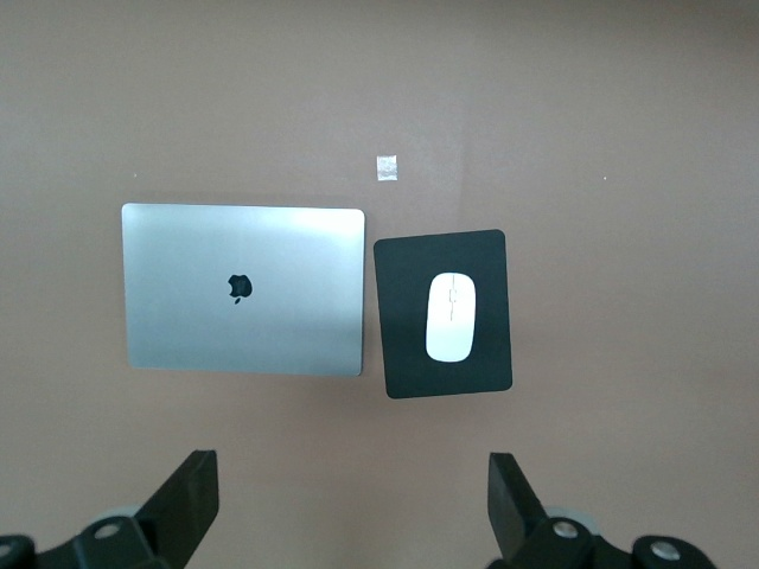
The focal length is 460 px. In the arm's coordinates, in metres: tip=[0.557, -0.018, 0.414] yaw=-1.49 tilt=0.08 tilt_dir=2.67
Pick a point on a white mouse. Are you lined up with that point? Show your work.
White mouse: at (451, 315)
Going straight down, the gripper lands at: (389, 286)
Offset right in the picture: about 0.077 m
Offset up in the picture: about -0.038 m
Picture right, in the arm's axes = (cos(yaw), sin(yaw)) = (cos(-1.49), sin(-1.49)) = (0.081, -0.997)
Picture up, in the arm's axes = (-sin(yaw), cos(yaw)) = (0.997, 0.081)
Move = offset right * picture right + offset up * picture up = 0.077 * (0.081, -0.997) + (-0.038) * (0.997, 0.081) = (-0.032, -0.080) m
Goal = tip + move = (0.557, -0.018) + (-0.032, -0.080) = (0.525, -0.098) m
Length of the move = sqrt((-0.032)^2 + (-0.080)^2) = 0.086 m
Lined up (within 0.02 m)? 0.086 >= 0.02, so no
